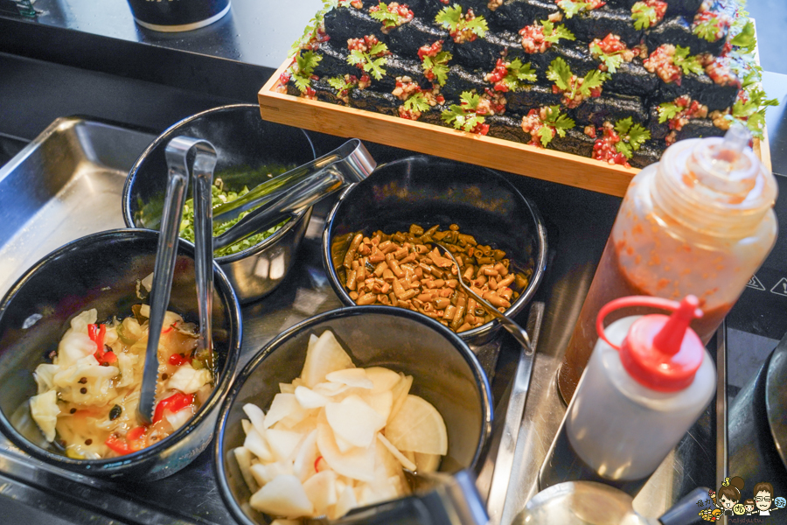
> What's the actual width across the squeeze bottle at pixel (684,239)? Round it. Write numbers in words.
eight centimetres
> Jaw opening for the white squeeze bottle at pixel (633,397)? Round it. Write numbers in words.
six centimetres
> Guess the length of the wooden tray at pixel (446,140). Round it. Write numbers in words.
thirty-eight centimetres
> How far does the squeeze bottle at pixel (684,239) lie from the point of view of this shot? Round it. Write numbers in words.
thirty-six centimetres
